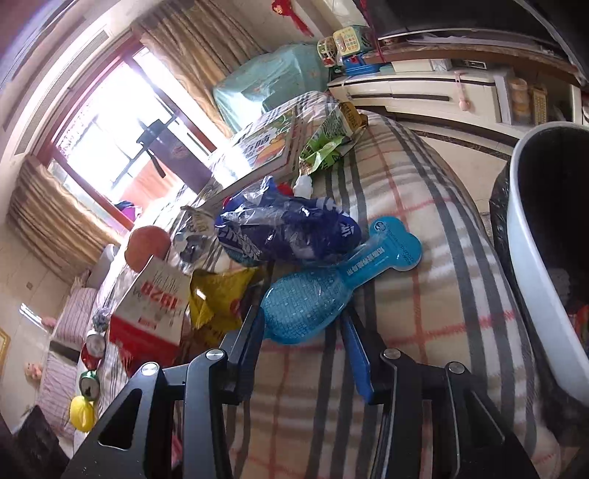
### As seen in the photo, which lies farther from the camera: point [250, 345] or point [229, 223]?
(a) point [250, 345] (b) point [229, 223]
b

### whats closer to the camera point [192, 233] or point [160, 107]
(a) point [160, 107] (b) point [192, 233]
b

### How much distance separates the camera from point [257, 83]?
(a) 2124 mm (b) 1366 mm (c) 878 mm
b

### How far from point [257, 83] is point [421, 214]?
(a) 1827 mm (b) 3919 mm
a

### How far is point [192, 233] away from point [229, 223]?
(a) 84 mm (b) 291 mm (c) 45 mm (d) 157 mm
d

